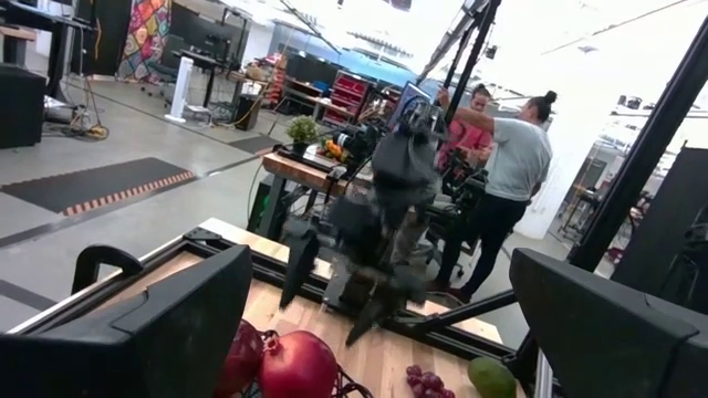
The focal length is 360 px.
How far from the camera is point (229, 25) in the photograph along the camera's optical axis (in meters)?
5.249

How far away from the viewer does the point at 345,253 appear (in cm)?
41.4

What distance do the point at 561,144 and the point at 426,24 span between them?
246.7 centimetres

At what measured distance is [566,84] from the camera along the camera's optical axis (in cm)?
463.4

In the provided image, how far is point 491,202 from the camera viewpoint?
2474mm

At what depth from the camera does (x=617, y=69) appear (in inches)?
168.92

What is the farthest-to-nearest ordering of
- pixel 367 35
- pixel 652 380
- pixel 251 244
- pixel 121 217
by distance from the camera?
1. pixel 367 35
2. pixel 121 217
3. pixel 251 244
4. pixel 652 380

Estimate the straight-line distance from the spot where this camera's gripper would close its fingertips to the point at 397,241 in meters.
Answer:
0.305

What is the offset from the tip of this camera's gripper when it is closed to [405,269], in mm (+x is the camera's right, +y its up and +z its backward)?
(48, -60, -311)

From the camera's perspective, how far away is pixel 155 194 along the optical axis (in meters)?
2.832

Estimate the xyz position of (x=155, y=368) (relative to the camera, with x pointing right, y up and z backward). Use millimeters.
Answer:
(-36, -30, -63)

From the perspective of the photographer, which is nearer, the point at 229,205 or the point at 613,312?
the point at 613,312

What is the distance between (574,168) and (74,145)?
559.3 centimetres

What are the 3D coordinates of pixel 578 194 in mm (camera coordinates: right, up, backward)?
(3186, 112, -5108)

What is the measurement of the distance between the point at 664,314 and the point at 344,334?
629mm

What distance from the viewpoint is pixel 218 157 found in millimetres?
4183

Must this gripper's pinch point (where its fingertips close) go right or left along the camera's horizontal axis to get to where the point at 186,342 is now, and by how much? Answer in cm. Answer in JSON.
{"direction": "left", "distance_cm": 4.4}

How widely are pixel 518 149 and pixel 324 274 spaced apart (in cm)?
198.9

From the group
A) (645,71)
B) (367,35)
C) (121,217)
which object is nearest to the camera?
(121,217)

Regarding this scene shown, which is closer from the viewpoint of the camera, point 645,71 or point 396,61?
point 645,71

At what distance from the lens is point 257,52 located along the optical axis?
18.314ft

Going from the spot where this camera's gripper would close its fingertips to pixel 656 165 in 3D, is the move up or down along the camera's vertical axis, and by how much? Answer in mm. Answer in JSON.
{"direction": "up", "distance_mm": 79}

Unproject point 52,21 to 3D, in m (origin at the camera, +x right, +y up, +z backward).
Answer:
(-2.845, 1.690, -3.324)

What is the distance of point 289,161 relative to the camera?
1.755 meters

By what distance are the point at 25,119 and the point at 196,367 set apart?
378.7 cm

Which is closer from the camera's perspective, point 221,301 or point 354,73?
point 221,301

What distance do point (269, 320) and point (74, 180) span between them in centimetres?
276.8
